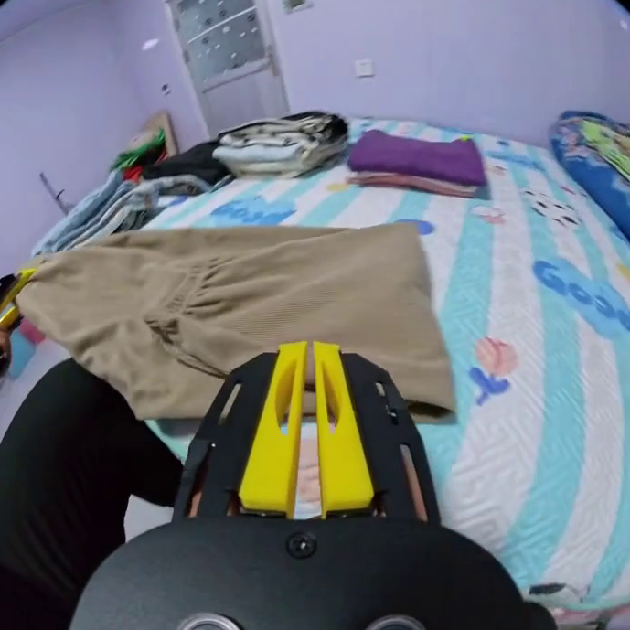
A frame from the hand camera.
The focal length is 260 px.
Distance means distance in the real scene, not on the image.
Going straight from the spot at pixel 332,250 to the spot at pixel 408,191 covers 36 cm.
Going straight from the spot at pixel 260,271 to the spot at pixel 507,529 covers 38 cm.
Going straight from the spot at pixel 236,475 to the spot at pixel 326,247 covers 30 cm.
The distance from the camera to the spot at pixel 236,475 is 6 cm.
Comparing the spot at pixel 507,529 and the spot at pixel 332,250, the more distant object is the spot at pixel 332,250.
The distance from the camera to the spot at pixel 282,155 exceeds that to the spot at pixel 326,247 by 33 cm.
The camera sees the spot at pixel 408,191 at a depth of 55 cm.
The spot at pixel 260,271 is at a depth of 32 cm.
